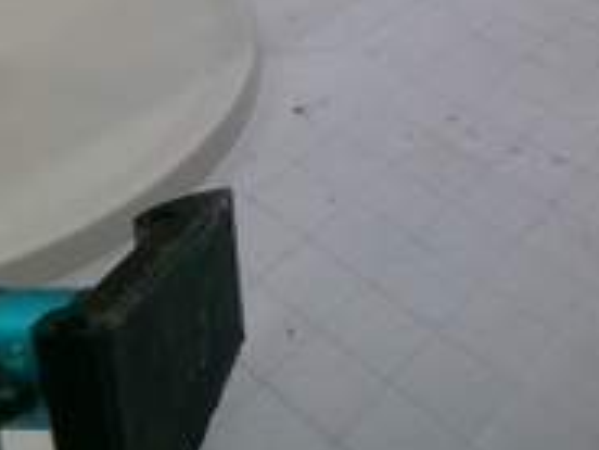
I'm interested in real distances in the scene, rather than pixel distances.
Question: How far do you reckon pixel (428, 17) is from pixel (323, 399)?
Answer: about 0.171 m

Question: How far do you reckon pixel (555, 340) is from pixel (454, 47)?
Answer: about 0.132 m

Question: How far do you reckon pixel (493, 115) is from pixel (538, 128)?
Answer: about 0.016 m

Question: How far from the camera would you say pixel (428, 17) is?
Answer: about 0.279 m

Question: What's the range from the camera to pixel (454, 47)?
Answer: about 0.264 m

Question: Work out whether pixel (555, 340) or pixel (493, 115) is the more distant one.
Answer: pixel (493, 115)

